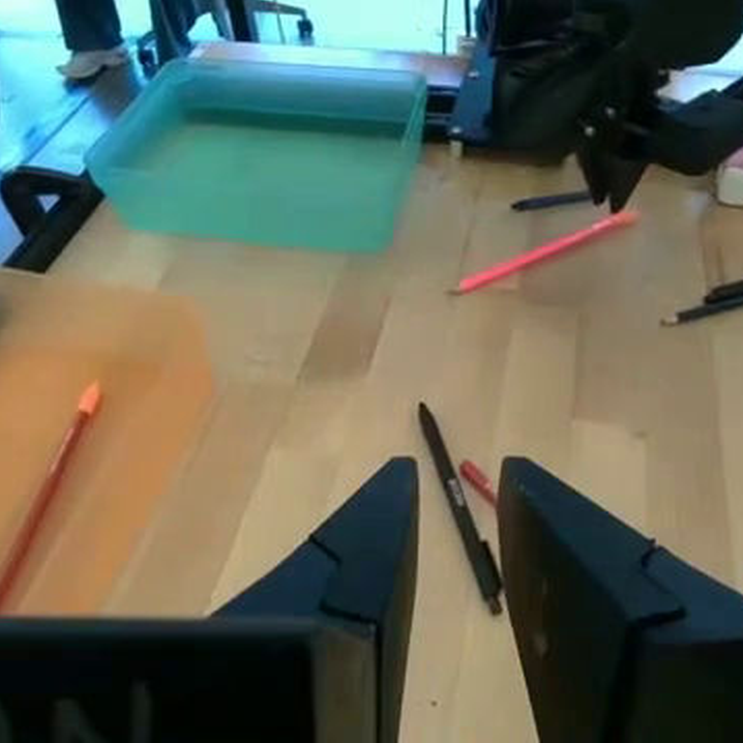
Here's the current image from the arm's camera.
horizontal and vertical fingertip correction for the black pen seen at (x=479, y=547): Right by 0.034 meters, down by 0.165 meters.
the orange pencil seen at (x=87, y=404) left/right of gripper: Left.
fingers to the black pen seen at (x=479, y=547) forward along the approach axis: 0.228 meters.
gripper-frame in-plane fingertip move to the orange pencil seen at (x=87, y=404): Left by 0.222 meters, down by 0.116 meters.
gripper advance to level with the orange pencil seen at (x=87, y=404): 0.321 meters.
